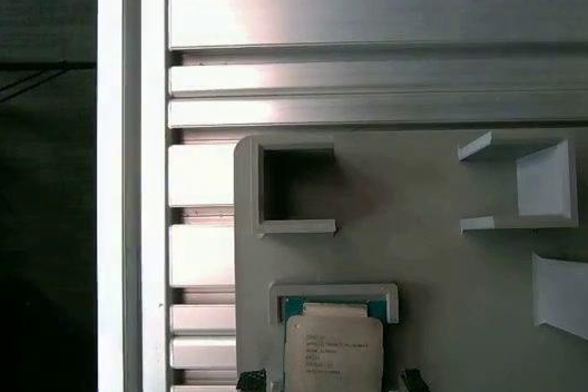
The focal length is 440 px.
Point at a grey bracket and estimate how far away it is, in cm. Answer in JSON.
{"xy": [546, 177], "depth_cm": 18.4}
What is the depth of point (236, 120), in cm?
22.1
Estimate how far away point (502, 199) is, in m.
0.209
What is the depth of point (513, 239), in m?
0.208
